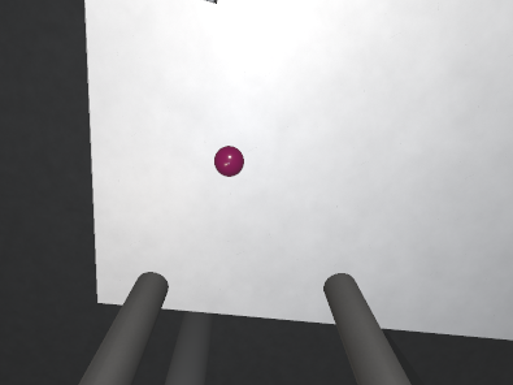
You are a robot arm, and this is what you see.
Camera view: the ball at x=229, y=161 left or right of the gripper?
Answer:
Left.
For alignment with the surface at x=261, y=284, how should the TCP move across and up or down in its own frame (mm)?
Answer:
The offset is 26 mm right and 235 mm down.
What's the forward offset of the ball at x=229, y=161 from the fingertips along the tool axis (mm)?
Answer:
Approx. 295 mm.
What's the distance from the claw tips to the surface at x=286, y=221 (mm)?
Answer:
About 356 mm from the surface at x=286, y=221.
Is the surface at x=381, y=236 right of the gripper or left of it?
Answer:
Right, as far as I can tell.
